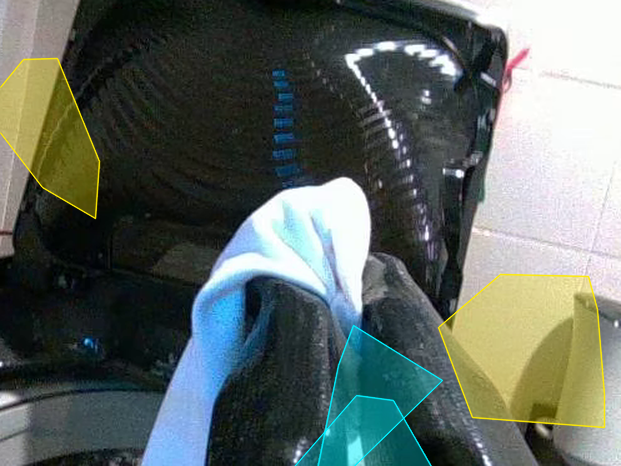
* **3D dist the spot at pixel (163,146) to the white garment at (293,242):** 48.6cm
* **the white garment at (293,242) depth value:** 8.1cm
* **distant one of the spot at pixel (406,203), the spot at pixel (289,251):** The spot at pixel (406,203)
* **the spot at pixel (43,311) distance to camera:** 57.0cm
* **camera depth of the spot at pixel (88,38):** 58.1cm
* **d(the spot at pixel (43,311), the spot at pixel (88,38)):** 32.2cm
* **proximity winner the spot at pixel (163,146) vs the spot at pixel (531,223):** The spot at pixel (163,146)
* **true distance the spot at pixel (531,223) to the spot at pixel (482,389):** 96.8cm
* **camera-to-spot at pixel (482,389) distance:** 6.3cm
